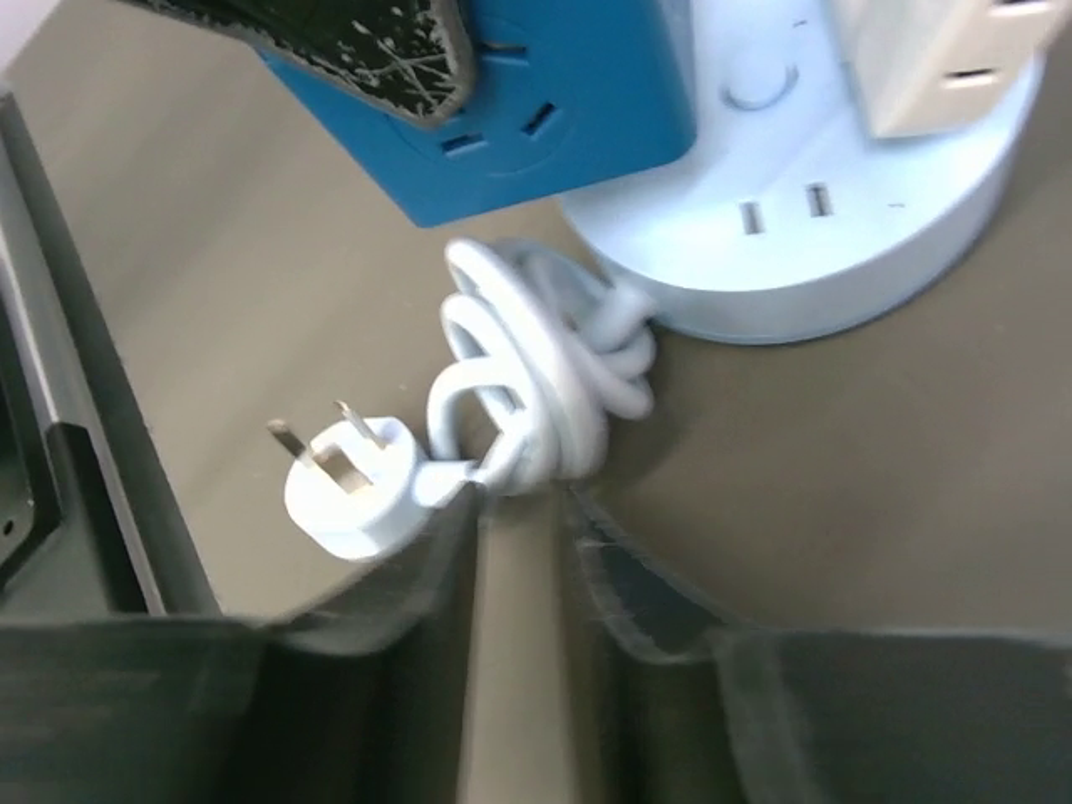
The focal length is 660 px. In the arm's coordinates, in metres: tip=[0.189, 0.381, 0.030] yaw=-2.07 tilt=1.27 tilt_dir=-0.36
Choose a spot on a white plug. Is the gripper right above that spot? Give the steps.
White plug: at (362, 489)
Going straight down, the gripper lands at: (519, 496)
Offset right in the image ~ -0.040 m
Offset up in the image ~ 0.005 m
Image right, in the arm's axes = (cos(yaw), sin(yaw)) = (cos(-2.07), sin(-2.07)) = (-0.479, -0.878)
Image up, in the arm's axes = (-sin(yaw), cos(yaw)) = (0.878, -0.479)
Move = offset right * image right + offset up * image up = -0.040 * (-0.479, -0.878) + 0.005 * (0.878, -0.479) = (0.024, 0.033) m
Goal = tip + move = (0.189, 0.381) + (0.024, 0.033) = (0.213, 0.414) m
Distance to move = sqrt(0.024**2 + 0.033**2) = 0.041 m
Lined up (within 0.02 m)? 0.041 >= 0.02, so no
